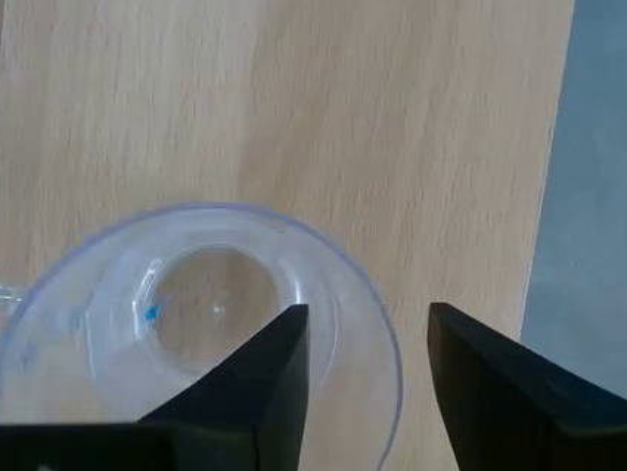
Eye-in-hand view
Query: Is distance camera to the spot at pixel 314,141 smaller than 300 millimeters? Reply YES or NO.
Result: YES
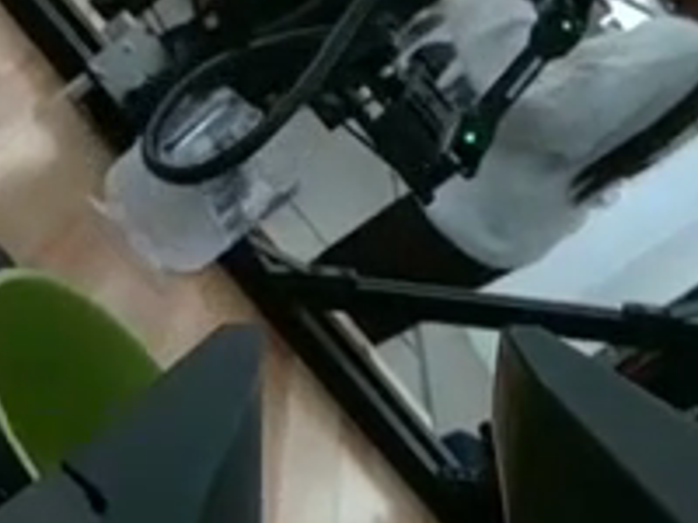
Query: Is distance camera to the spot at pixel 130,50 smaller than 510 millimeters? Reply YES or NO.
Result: NO
